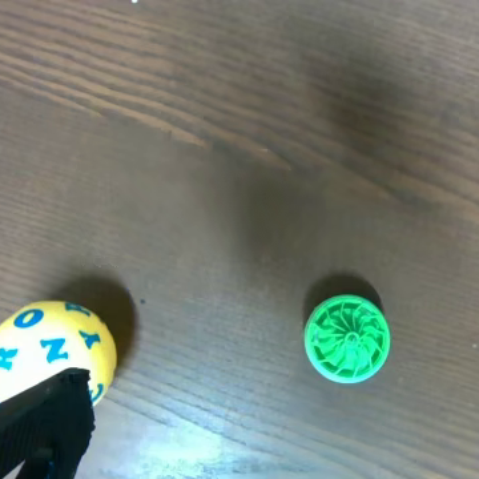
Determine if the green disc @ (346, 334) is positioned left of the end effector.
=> no
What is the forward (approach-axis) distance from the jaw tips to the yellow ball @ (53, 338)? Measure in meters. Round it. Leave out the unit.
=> 0.10
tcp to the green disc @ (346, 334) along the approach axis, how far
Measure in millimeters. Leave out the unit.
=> 135
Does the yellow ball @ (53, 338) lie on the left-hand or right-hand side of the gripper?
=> left
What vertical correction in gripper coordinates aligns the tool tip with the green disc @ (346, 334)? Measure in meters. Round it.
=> 0.09 down
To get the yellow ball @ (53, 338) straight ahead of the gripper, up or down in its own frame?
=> down
